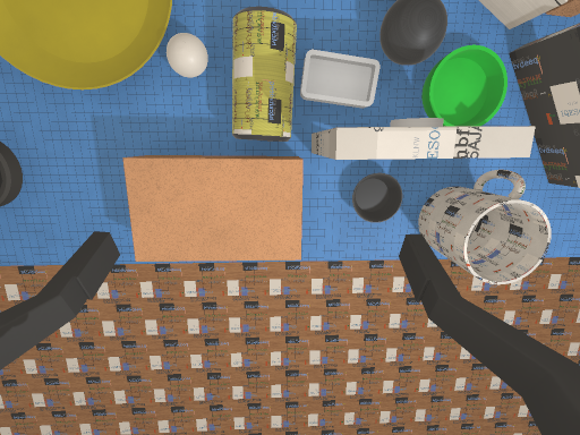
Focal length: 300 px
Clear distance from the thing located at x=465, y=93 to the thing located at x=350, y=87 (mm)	59
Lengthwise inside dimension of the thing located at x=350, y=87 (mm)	75
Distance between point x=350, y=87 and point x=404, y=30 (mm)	80
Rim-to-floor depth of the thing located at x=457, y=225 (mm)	99
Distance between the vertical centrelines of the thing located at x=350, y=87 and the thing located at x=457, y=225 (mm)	239
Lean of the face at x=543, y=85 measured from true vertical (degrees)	0
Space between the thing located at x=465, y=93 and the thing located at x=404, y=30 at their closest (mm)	16
